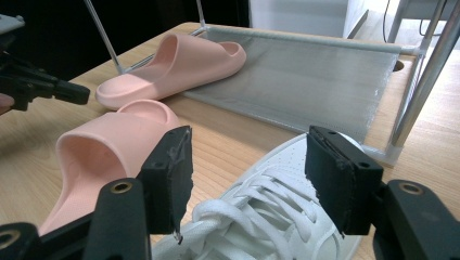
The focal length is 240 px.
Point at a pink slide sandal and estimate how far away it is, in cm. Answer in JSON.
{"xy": [193, 62], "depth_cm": 36.4}
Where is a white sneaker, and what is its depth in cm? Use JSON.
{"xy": [278, 216], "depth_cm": 13.9}
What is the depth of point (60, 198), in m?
0.235
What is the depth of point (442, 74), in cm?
33.6
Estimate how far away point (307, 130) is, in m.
0.283
